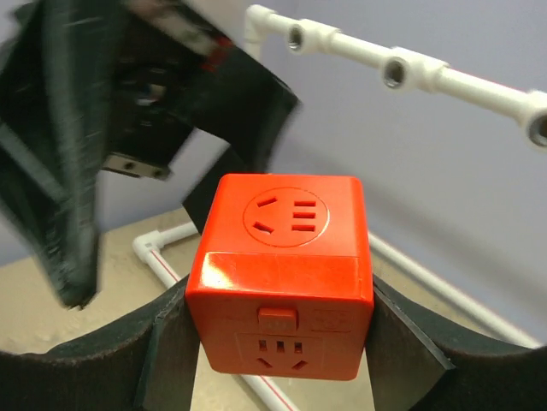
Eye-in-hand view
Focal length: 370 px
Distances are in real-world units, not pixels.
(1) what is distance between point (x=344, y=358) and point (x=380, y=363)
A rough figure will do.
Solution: about 2 centimeters
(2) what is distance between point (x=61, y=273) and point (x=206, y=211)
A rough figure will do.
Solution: about 11 centimeters
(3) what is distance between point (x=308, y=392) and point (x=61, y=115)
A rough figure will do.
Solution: about 46 centimeters
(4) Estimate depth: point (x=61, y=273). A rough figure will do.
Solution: about 12 centimeters
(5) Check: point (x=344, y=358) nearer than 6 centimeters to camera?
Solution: nope
